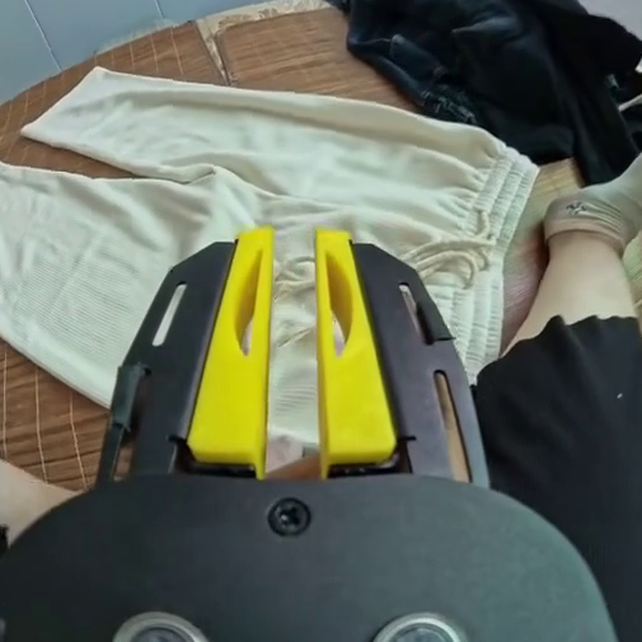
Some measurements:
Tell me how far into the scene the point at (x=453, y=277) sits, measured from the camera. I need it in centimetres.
36.3 cm
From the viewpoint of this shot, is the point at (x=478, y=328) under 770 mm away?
yes
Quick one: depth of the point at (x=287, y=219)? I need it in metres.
0.396 m
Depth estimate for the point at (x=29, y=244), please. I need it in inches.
17.2 in
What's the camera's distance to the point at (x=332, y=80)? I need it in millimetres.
546 mm
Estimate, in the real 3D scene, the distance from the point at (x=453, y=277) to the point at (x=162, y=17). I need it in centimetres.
141.1 cm
